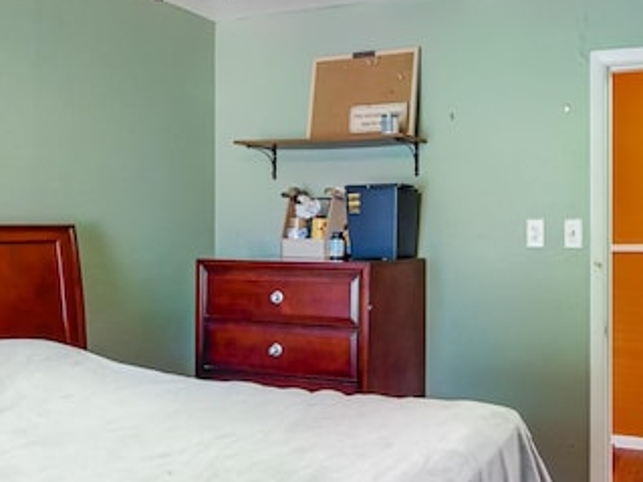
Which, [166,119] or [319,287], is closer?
[319,287]

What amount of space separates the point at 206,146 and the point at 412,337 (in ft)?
4.30

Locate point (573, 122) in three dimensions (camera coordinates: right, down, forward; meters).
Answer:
(0.95, -0.45, 2.38)

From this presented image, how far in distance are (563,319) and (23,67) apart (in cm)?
209

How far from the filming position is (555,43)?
2412 millimetres

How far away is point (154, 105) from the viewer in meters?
2.91

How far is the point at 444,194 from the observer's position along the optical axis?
2664 millimetres

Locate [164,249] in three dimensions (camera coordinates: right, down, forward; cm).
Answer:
(-64, 3, 297)

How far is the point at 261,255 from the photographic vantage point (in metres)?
3.11

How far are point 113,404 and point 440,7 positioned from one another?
1.89 m

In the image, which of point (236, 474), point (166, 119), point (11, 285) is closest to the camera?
point (236, 474)

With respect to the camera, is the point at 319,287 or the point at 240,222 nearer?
the point at 319,287

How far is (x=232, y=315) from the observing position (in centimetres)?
270

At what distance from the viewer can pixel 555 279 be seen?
2437mm

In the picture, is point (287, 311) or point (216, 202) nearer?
point (287, 311)

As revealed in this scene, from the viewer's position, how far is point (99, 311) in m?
2.72

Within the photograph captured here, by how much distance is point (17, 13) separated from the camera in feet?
7.95

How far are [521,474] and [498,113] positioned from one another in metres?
1.53

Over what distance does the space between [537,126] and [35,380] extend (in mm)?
1827

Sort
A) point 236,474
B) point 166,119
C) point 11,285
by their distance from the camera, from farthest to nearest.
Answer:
point 166,119, point 11,285, point 236,474

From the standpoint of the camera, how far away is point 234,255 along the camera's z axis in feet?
10.5

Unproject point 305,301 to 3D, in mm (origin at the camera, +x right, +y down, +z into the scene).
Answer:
(-47, 222, 2522)

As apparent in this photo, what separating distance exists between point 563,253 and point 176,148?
1697mm
